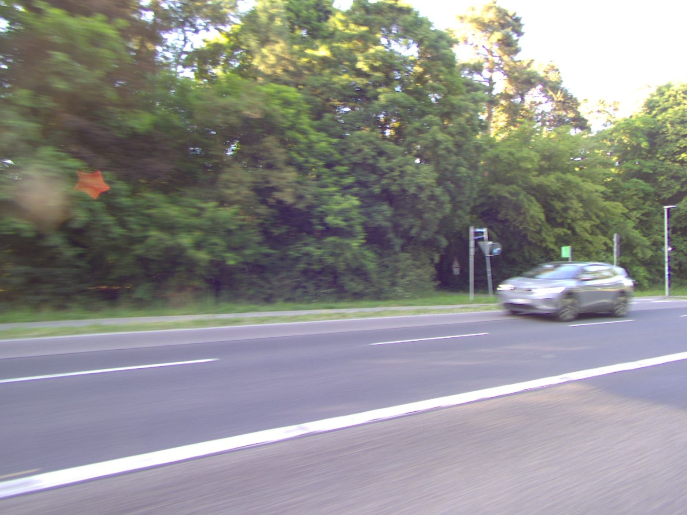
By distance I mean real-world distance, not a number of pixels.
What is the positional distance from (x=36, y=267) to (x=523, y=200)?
78.2ft

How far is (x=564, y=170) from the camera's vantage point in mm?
27687

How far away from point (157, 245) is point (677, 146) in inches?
1409

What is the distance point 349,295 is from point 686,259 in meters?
30.6

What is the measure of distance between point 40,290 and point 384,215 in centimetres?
1264

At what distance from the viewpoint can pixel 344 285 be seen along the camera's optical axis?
1798 centimetres

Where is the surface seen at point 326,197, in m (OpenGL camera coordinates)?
(-0.66, 2.24, -16.88)

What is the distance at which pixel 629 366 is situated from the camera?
255 inches

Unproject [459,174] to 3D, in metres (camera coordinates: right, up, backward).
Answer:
(5.50, 3.81, -20.99)

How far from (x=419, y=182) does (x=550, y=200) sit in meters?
12.8

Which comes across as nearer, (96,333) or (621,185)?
(96,333)

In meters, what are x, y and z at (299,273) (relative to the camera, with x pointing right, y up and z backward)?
(-1.71, -0.59, -16.69)

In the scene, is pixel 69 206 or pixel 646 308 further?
pixel 646 308

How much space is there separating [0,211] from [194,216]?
204 inches

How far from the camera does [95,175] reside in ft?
42.1

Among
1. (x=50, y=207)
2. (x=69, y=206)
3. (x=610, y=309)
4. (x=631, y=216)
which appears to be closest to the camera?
(x=69, y=206)

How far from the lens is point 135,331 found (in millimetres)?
8243

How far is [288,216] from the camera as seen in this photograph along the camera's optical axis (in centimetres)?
1855

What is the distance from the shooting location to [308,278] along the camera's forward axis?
56.4 feet

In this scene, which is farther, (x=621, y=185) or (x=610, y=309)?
(x=621, y=185)

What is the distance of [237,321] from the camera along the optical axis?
9.76m

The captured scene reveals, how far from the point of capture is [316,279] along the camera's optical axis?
57.8ft

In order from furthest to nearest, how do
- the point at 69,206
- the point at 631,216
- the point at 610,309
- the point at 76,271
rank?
the point at 631,216 > the point at 610,309 > the point at 76,271 > the point at 69,206
